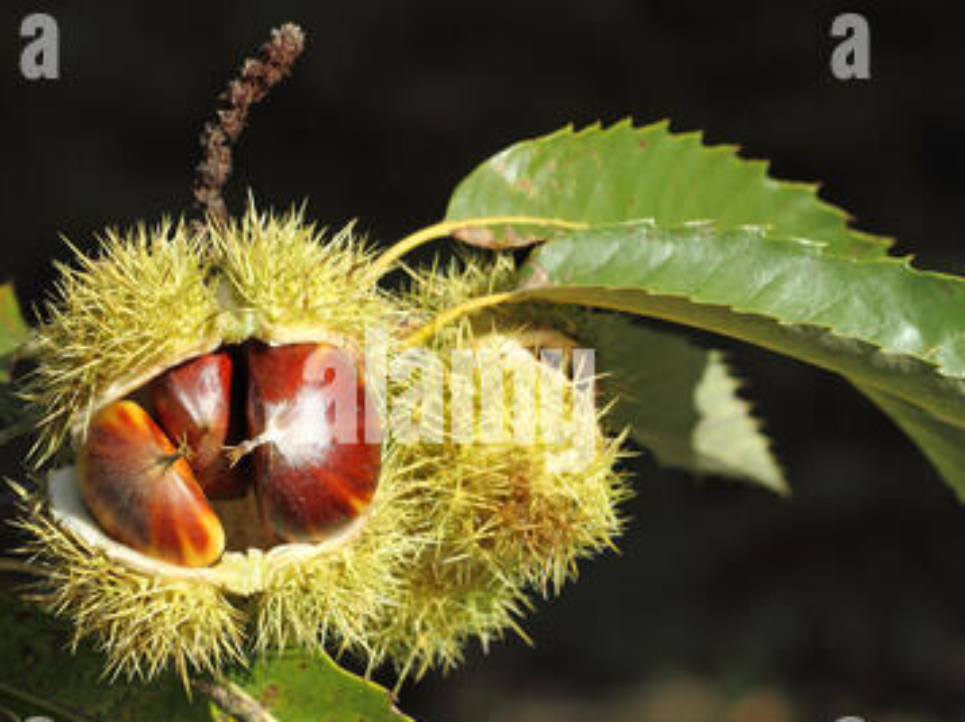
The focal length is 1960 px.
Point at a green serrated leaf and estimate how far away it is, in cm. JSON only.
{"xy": [641, 187], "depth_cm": 31.7}
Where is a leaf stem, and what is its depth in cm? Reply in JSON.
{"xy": [455, 228], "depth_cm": 30.6}
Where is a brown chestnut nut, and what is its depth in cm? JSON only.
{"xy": [309, 439], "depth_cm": 27.8}
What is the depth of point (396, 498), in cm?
28.7
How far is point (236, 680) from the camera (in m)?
0.296
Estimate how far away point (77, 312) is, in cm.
27.7
